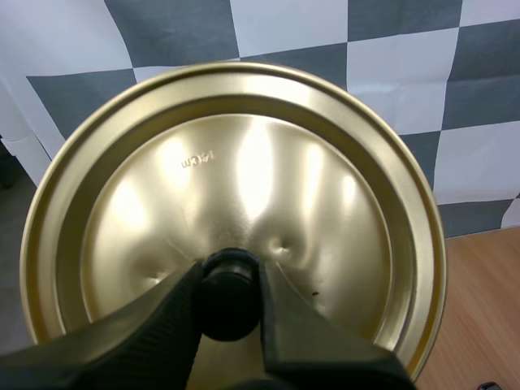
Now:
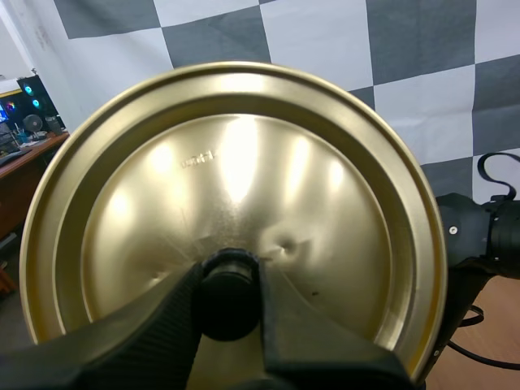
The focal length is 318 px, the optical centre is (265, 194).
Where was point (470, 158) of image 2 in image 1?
[439, 132]
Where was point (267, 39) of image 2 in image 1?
out of view
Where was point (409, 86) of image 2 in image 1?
[385, 47]
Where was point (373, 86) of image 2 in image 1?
[347, 43]
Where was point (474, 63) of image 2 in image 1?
[458, 26]
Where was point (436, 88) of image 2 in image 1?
[414, 51]
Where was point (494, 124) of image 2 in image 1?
[467, 97]
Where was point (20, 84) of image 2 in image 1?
out of view
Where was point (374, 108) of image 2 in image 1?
[345, 70]
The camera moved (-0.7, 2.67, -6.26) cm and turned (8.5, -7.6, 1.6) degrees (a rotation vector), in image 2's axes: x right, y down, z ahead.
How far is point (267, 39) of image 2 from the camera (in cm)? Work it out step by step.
In image 1: out of view, so can't triangulate
Depth: about 50.2 cm
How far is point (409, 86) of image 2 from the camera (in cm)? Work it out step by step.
In image 1: (385, 47)
Lens distortion: small
Without the rotation = (385, 47) rotated by (-8.5, 7.6, -1.6) degrees = (424, 90)
Shift in x = 424 - 409 = 15 px
Pixels from centre = 424 - 265 = 159 px
Depth = (focal length * move right - pixels from centre * move ahead) / shift = (318 * (-0.7) - 159 * (-6.26)) / 15 = (-222.6 - (-995.34)) / 15 = 772.74 / 15 = 51.5 cm
